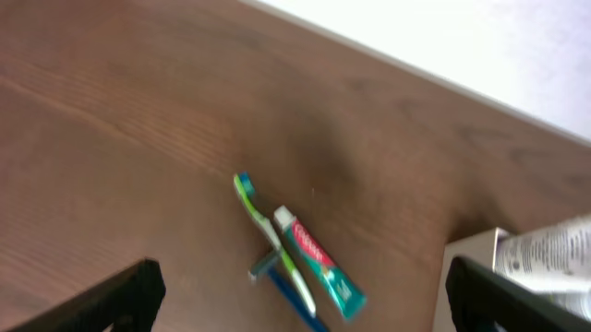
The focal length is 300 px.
Which sideways error, left or right from the camera's view, does the toothpaste tube have when the gripper is the reference?

right

Relative to the gripper in the camera image, which side does the toothpaste tube leave unoccupied, left or right?

left

